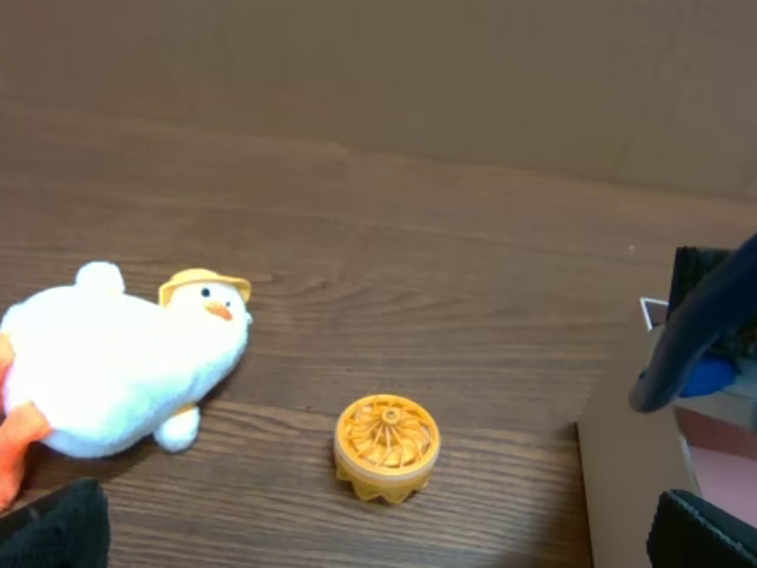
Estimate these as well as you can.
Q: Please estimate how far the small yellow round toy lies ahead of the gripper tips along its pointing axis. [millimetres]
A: 151
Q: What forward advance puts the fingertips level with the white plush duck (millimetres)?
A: 130
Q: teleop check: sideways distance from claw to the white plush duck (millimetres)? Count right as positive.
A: -120
